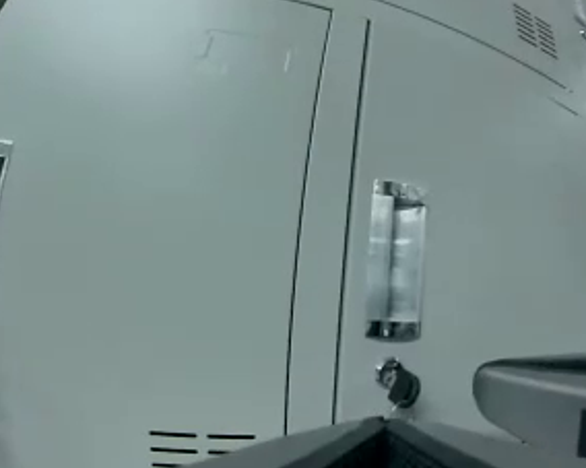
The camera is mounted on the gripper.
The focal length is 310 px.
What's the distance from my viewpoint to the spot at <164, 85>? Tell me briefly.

The depth of the spot at <164, 85> is 0.210m.

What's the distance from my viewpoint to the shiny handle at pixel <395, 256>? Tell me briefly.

The depth of the shiny handle at pixel <395, 256> is 0.206m.

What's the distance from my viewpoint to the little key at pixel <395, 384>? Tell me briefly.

The depth of the little key at pixel <395, 384> is 0.179m.

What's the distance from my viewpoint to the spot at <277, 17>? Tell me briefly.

The depth of the spot at <277, 17> is 0.228m.

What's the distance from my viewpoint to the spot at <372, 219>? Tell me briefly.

The depth of the spot at <372, 219> is 0.209m.

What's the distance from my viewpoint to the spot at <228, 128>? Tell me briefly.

The depth of the spot at <228, 128> is 0.209m.

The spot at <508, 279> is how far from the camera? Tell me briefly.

The distance between the lens and the spot at <508, 279> is 0.214m.

